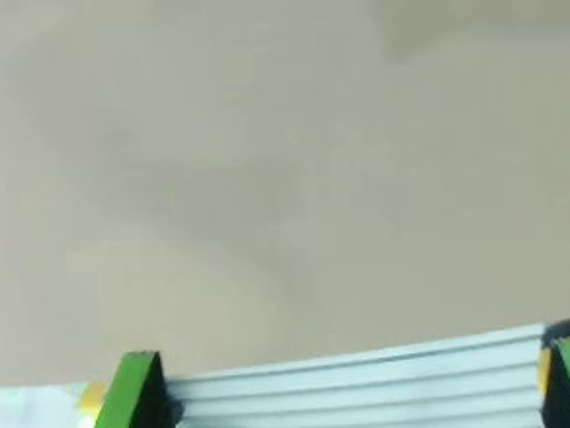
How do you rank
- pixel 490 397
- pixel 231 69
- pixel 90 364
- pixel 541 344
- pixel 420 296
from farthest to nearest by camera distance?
1. pixel 490 397
2. pixel 541 344
3. pixel 90 364
4. pixel 420 296
5. pixel 231 69

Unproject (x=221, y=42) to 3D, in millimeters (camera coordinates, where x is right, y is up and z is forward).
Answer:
(-25, 66, 268)

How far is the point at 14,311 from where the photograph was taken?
1.511 ft

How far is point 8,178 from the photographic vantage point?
36.9cm

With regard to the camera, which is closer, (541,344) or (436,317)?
(436,317)

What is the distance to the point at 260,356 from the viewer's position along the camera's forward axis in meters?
0.40

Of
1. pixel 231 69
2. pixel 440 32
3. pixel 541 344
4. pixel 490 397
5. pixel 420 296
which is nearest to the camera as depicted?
pixel 440 32

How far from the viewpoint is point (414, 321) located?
13.36 inches

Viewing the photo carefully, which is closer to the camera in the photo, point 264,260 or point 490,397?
point 264,260

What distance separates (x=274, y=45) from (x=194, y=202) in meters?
0.10

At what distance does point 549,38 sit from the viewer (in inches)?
8.81

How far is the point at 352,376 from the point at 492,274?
0.34m

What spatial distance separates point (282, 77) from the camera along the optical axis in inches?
10.66

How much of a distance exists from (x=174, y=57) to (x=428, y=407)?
44.5 cm

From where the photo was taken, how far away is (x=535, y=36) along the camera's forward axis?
0.740 ft

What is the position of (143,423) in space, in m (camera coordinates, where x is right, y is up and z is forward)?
(-0.026, -0.039, 0.126)

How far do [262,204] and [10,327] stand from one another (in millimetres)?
260

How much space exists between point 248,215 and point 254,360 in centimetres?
11.4

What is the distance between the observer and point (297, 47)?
260mm

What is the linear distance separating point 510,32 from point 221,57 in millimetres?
112

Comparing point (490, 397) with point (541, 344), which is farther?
point (490, 397)

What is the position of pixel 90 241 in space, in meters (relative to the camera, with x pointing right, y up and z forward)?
(-0.106, -0.016, 0.378)

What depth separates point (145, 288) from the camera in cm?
39.0
